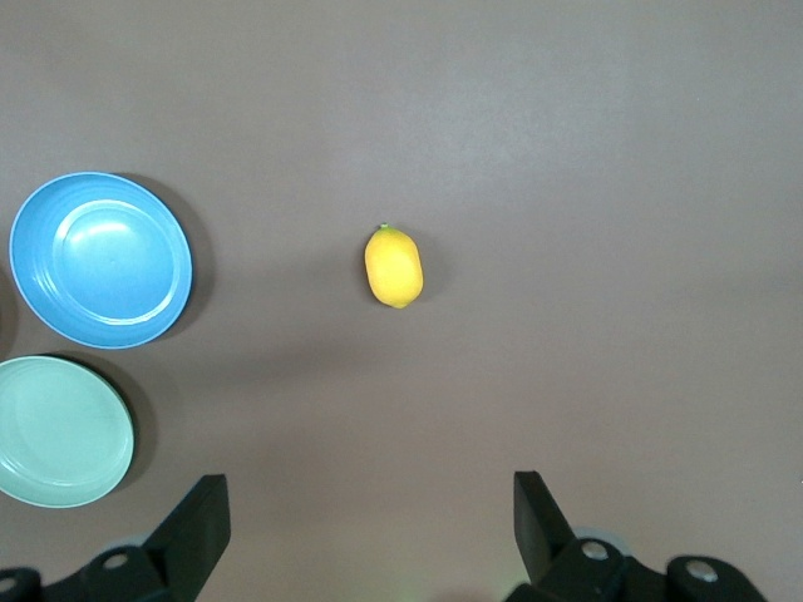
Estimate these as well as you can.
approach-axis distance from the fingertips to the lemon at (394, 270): 35 centimeters
